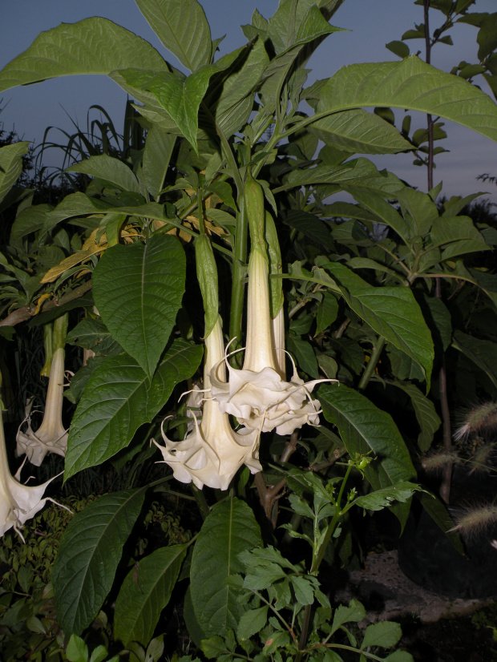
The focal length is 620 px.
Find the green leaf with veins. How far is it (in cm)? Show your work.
Pixel: (123, 403)
Opposite edges: (65, 470), (190, 344)
Apparent size = sqrt((190 - 65)^2 + (470 - 344)^2) = 177 px
Actual size: about 17.9 cm
Distance from the camera = focal length * actual size / apparent size = 620 * 17.9 / 177 = 62.7 cm
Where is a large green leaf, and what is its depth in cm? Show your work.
Pixel: (91, 557)
Opposite edges: (64, 632), (119, 493)
Apparent size = sqrt((119 - 64)^2 + (632 - 493)^2) = 149 px
Actual size: about 20.0 cm
Distance from the camera = focal length * actual size / apparent size = 620 * 20.0 / 149 = 83.2 cm
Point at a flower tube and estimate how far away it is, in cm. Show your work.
Pixel: (264, 353)
Opposite edges: (249, 182), (268, 429)
Apparent size = sqrt((268 - 249)^2 + (429 - 182)^2) = 248 px
Actual size: about 24.3 cm
Distance from the camera = focal length * actual size / apparent size = 620 * 24.3 / 248 = 60.8 cm
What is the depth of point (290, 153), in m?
0.946
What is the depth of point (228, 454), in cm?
64.3
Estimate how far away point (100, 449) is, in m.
0.599
